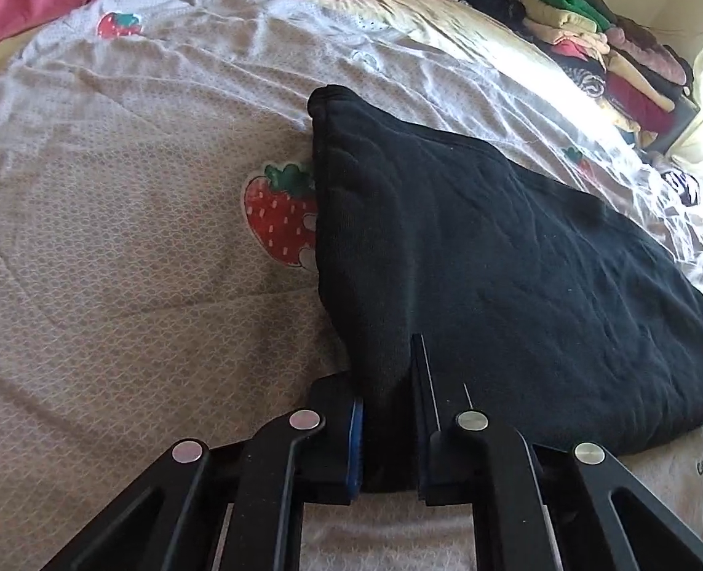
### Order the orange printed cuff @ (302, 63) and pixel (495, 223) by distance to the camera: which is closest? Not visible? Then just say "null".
null

### Q: distance between the strawberry bedcover @ (79, 247) and pixel (338, 241)? Not visible? Then just say "null".
4.7 inches

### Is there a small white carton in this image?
No

